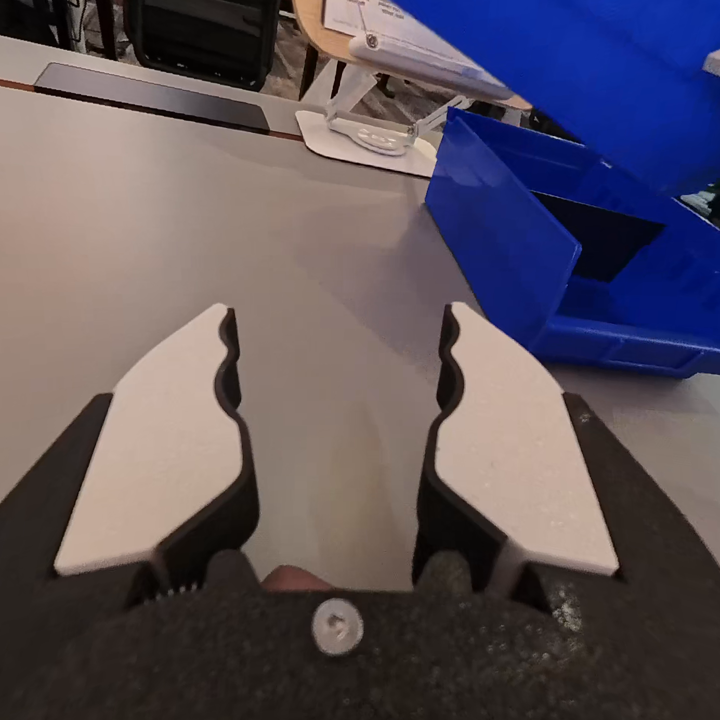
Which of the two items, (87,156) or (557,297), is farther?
(87,156)

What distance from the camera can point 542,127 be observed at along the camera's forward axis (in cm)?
267.7

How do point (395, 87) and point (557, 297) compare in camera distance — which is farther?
point (395, 87)

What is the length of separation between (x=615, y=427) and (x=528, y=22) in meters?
0.28

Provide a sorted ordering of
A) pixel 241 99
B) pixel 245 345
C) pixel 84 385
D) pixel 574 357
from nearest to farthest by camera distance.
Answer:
pixel 84 385, pixel 245 345, pixel 574 357, pixel 241 99

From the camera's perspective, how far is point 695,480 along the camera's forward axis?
0.29 meters

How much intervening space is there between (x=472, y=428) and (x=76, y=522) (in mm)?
69

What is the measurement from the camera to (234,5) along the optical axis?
143.1cm

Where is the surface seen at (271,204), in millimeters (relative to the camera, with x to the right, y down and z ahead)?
(-86, -151, 388)

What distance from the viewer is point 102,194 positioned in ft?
1.05

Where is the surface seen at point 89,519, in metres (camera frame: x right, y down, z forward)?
(-0.042, 0.024, 0.064)

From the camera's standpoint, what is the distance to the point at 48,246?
0.26 m

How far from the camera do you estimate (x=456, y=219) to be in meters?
0.41

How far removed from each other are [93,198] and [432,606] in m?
0.37

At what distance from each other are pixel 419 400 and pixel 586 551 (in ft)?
0.67

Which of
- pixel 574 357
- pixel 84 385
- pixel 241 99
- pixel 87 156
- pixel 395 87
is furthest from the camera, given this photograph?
pixel 395 87

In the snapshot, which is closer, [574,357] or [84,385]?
[84,385]

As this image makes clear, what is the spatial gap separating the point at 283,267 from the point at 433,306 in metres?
0.13

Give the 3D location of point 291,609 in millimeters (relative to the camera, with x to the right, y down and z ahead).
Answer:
(-8, 30, 52)

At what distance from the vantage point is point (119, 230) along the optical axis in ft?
0.97

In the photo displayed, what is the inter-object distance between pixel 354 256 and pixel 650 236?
301 mm

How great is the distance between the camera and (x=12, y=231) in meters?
0.26

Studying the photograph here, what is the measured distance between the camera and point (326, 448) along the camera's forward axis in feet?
0.73
